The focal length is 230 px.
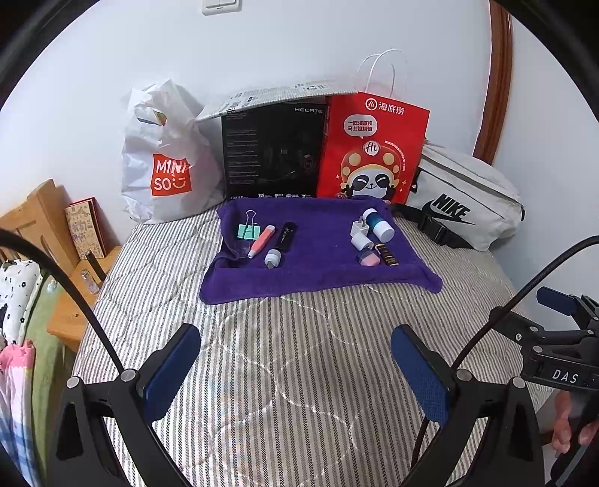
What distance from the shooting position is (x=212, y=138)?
16.91 inches

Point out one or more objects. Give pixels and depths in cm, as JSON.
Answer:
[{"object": "black stick", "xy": [286, 236], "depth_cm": 41.5}, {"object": "green binder clip", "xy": [248, 229], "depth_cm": 41.4}, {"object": "small grey cap", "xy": [272, 257], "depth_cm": 35.8}, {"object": "red paper bag", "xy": [371, 150], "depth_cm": 43.4}, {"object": "white Miniso bag", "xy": [165, 157], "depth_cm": 34.9}, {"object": "purple towel", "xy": [322, 240], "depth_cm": 42.8}]

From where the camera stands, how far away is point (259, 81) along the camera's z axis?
1.316 ft

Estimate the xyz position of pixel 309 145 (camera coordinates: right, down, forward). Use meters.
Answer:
(0.029, -0.238, 0.437)

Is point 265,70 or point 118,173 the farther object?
point 118,173

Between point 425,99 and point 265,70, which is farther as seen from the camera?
point 425,99

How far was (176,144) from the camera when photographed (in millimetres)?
318

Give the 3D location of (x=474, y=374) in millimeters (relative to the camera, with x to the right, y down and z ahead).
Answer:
(270, 172, 235)

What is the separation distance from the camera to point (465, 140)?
510 mm

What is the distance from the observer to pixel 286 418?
210mm

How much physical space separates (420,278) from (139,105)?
0.57 metres

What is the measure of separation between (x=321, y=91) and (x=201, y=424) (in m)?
0.51

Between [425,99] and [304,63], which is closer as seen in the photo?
[304,63]

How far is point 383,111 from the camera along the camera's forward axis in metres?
0.38

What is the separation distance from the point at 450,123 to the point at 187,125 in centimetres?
68.7

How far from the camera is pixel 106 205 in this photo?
1.795ft

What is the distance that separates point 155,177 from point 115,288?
0.732ft

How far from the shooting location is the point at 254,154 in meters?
0.44
